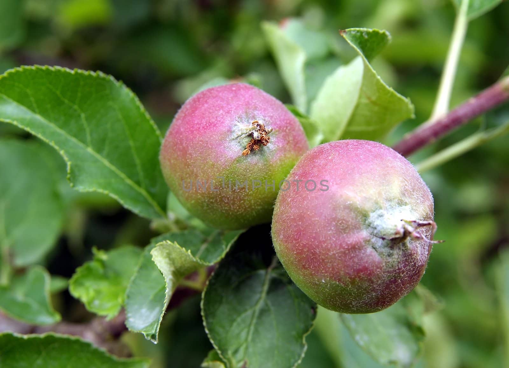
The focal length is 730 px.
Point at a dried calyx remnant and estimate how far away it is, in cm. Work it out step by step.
Location: (413, 232)
Opposite edges: (380, 236), (436, 230)
Size in pixels = sqrt((436 - 380)^2 + (236 - 230)^2) = 56 px
Real size ≈ 1.3 cm
Distance = focal length * real size / size in pixels = 730 * 1.3 / 56 = 16.9 cm
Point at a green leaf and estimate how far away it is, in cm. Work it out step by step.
Location: (173, 269)
Opposite edges: (126, 324), (210, 229)
Size in pixels = sqrt((210 - 126)^2 + (324 - 229)^2) = 127 px
Real size ≈ 3.4 cm
Distance = focal length * real size / size in pixels = 730 * 3.4 / 127 = 19.5 cm
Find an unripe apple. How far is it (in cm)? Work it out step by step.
Location: (354, 226)
Opposite edges: (350, 141), (359, 312)
Size in pixels = sqrt((359 - 350)^2 + (312 - 141)^2) = 171 px
Real size ≈ 3.9 cm
Distance = focal length * real size / size in pixels = 730 * 3.9 / 171 = 16.6 cm
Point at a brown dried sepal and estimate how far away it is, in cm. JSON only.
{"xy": [259, 140], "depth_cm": 17.7}
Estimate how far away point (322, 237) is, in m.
0.164
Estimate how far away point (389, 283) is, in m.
0.166
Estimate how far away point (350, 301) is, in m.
0.169
